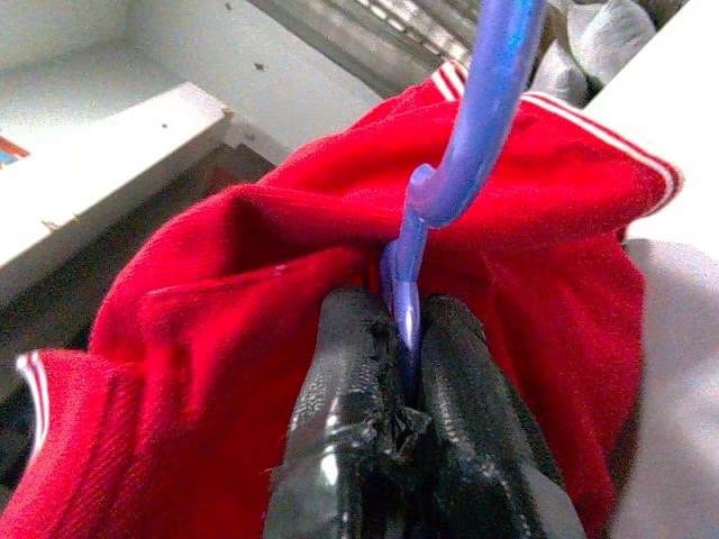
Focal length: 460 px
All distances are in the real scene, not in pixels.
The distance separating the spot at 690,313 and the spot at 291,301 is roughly 20.8 cm.
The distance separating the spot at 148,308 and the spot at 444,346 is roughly 5.8 cm.
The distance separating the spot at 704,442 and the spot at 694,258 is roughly 10.2 cm.
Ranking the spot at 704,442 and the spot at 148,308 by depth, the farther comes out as the spot at 704,442.
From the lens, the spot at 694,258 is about 23.3 cm away.
